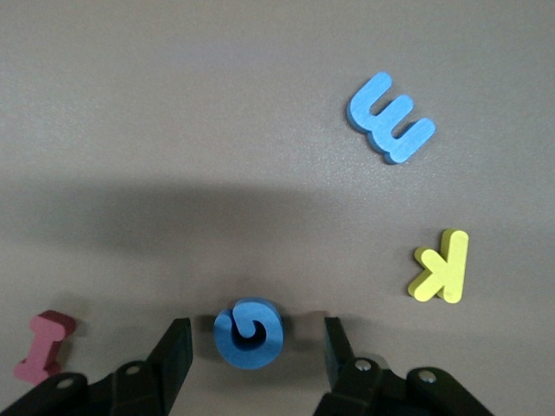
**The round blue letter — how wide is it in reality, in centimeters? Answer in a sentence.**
The round blue letter has a width of 3.2 cm.

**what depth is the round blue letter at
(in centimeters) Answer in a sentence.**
The scene depth at the round blue letter is 15.4 cm.

